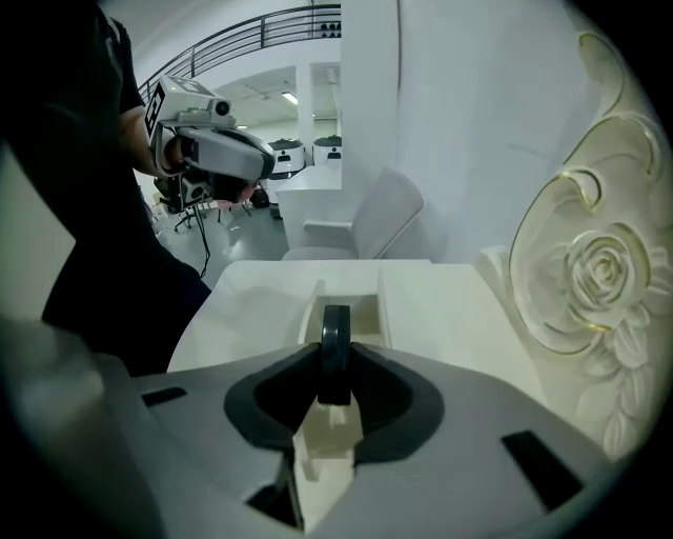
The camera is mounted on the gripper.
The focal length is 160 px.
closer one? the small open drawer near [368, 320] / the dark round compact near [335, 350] the dark round compact
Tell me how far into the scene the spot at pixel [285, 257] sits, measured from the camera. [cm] 88.7 cm
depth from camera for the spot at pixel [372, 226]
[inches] 21.9 in
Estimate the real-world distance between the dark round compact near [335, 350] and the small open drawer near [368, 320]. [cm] 9.8 cm
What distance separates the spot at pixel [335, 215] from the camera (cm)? 83.9 cm
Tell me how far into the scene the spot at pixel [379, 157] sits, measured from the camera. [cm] 64.4 cm
